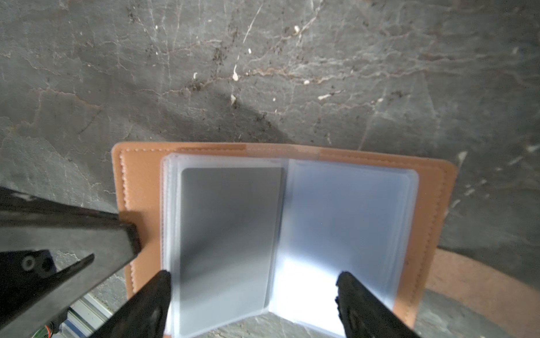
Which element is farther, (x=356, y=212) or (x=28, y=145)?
(x=28, y=145)

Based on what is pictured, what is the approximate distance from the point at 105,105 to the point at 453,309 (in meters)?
0.256

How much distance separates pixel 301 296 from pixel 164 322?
0.073m

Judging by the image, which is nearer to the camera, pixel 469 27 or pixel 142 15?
pixel 469 27

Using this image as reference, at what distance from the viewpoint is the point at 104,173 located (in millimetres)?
158

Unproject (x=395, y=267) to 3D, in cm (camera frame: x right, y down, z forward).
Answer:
(6.3, 4.6, 10.3)

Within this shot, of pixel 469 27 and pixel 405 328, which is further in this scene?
pixel 469 27

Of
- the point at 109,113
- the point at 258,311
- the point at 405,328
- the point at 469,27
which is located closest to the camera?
the point at 405,328

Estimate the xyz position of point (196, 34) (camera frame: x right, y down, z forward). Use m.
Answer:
(-0.046, -0.078, 0.117)

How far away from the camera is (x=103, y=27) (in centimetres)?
13.4

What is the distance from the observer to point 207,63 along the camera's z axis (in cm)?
11.8

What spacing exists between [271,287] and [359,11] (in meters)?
0.145

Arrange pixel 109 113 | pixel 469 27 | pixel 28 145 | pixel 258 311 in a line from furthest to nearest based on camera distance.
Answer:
1. pixel 28 145
2. pixel 109 113
3. pixel 258 311
4. pixel 469 27

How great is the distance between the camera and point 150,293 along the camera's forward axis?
7.1 centimetres

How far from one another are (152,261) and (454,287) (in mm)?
152

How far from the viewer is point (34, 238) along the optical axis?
0.221ft

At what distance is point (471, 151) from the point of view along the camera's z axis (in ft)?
0.310

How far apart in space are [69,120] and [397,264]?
26.3cm

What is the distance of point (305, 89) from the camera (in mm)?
107

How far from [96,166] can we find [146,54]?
0.105 m

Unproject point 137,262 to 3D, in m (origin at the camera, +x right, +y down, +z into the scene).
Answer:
(-0.065, 0.043, 0.091)

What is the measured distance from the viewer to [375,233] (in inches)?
3.99

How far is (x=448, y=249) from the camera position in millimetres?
104
